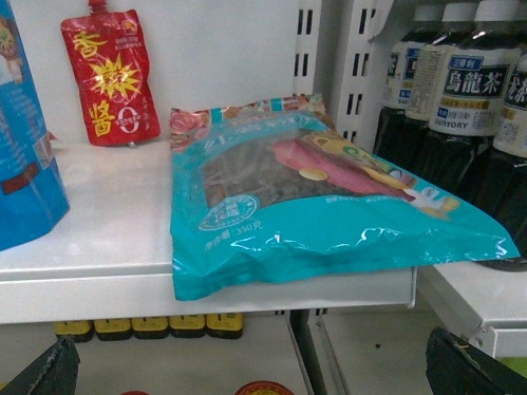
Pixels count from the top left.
the teal noodle packet near [280, 202] offset left or right: 4 cm right
fingertip plane to the teal noodle packet near [280, 202]: 19 cm
